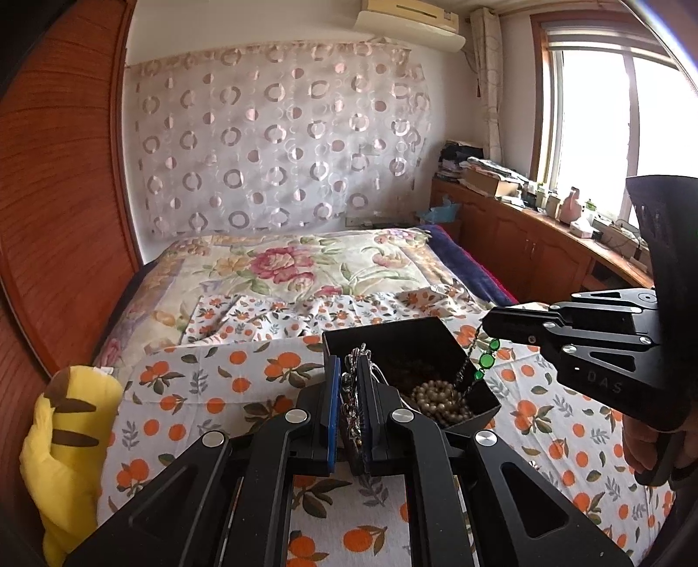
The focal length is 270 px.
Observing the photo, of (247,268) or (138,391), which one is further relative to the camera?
(247,268)

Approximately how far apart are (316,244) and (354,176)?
3.240 ft

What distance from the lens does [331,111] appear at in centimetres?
159.8

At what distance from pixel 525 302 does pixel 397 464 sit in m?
1.636

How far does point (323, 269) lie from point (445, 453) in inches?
39.52

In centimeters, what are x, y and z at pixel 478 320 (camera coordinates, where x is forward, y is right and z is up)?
(36.3, 19.1, -3.5)

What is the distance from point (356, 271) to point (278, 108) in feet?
4.607

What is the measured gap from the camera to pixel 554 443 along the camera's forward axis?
19.0cm

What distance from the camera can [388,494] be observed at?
17.4 centimetres

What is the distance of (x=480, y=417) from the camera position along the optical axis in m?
0.178

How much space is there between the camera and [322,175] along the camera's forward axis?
185.8 cm

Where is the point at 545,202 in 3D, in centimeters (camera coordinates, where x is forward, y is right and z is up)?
(135.5, 130.9, 62.8)

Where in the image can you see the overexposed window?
(611, 131)

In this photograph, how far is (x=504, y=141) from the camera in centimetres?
160.3

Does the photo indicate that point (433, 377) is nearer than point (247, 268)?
Yes

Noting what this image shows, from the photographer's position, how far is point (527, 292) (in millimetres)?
1318

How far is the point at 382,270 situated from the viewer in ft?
3.463
